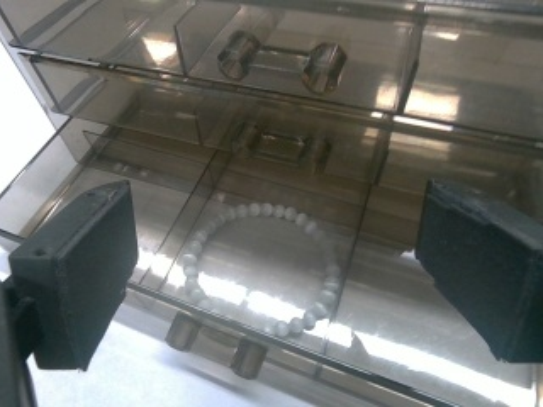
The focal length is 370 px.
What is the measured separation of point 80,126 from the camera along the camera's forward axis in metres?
0.177

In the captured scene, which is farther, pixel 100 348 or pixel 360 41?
pixel 100 348

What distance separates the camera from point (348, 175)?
0.138 metres

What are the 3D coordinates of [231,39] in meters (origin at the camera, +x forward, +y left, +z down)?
(0.108, 0.012, -0.048)

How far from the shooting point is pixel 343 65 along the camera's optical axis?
4.13 inches

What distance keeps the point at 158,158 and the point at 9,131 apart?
103mm

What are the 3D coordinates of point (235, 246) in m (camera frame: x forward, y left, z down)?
(0.168, 0.017, 0.020)

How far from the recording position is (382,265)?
0.163 meters

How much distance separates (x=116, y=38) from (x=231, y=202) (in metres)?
0.088

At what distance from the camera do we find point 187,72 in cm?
12.4

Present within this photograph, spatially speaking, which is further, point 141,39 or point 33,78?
point 33,78

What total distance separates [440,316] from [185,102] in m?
0.129

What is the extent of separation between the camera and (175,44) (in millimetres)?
117

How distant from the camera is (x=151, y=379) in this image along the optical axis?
13.5 centimetres

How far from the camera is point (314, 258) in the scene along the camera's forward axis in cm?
16.4

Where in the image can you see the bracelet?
(262, 270)

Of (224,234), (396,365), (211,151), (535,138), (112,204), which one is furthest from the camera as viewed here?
(211,151)

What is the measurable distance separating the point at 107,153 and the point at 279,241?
0.108 m
